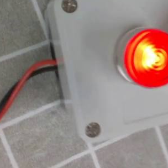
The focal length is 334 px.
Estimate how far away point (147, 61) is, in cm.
13.6
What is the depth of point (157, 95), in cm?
15.3
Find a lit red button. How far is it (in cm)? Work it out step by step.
Pixel: (152, 57)
Edges: (153, 28), (153, 87)
Size in the image = 87 - 28 = 59 px
Actual size ~ 2.4 cm
Depth = focal length * actual size / size in the image = 334 * 2.4 / 59 = 13.6 cm
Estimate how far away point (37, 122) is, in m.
0.208
